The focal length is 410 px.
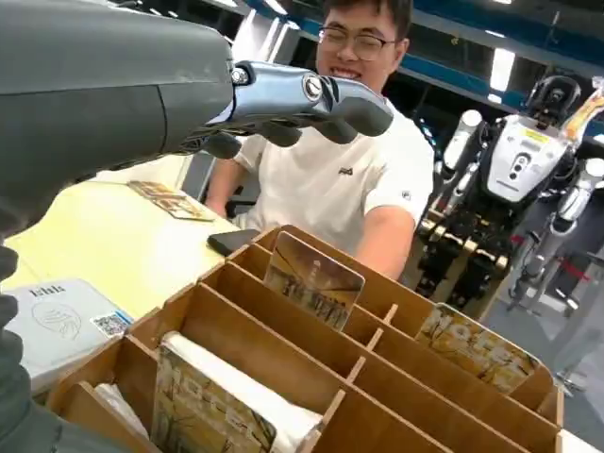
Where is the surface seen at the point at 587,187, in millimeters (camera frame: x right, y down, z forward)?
(1315, -180, 1930)

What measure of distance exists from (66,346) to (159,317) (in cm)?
7.6

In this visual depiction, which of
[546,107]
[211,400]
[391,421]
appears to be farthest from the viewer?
[546,107]

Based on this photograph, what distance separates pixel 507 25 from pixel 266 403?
473.2 centimetres

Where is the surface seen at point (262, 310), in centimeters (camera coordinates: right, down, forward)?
(-2.3, 4.9, 23.8)

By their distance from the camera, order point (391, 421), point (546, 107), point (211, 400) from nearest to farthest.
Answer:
point (211, 400), point (391, 421), point (546, 107)

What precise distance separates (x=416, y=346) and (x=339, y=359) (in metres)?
0.045

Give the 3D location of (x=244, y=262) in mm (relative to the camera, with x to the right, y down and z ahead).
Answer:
(-37, 24, 265)

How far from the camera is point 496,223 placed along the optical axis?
205.6 centimetres

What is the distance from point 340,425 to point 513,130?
2045 mm

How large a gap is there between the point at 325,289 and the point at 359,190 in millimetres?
667

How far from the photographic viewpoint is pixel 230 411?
141 millimetres

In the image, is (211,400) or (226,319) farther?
(226,319)

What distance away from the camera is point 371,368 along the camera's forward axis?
21.6 centimetres

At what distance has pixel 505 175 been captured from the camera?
1937 millimetres

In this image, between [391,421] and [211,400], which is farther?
[391,421]

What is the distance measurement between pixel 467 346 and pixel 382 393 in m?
0.051

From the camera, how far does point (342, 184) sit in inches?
34.70

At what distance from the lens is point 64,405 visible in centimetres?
16.9

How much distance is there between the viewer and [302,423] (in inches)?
7.43

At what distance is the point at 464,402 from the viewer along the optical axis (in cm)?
22.3

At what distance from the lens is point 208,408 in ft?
0.482

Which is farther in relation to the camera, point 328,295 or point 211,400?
point 328,295
